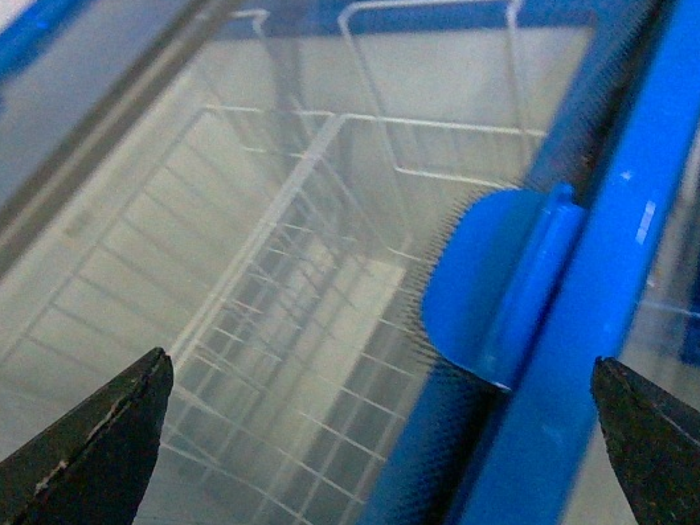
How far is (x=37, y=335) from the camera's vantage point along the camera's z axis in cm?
52.8

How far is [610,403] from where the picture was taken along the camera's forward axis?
9.6cm

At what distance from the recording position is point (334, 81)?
0.475m

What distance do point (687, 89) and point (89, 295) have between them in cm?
55.8

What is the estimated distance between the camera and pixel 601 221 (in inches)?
7.30

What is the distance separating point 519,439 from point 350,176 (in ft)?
1.482

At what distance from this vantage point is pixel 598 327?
0.544ft

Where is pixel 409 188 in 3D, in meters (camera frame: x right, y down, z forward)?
(0.060, -0.075, 0.539)

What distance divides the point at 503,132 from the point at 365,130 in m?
0.143

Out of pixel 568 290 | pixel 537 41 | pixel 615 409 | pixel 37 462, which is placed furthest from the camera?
pixel 537 41

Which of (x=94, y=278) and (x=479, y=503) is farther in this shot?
(x=94, y=278)

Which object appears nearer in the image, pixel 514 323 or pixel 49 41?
pixel 514 323

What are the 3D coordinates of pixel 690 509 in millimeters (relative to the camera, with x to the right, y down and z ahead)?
(49, 36, 77)

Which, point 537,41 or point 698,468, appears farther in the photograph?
point 537,41

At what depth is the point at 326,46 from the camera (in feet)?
1.455

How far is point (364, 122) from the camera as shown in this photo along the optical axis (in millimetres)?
496

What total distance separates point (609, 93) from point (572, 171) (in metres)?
0.049

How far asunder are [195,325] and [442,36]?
11.10 inches

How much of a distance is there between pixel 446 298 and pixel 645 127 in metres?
0.101

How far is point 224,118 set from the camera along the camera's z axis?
635 millimetres

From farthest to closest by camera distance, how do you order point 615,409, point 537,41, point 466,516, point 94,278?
point 94,278, point 537,41, point 466,516, point 615,409

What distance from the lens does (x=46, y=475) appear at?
6.5cm

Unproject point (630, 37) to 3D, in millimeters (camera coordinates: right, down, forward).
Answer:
(133, -107, 253)
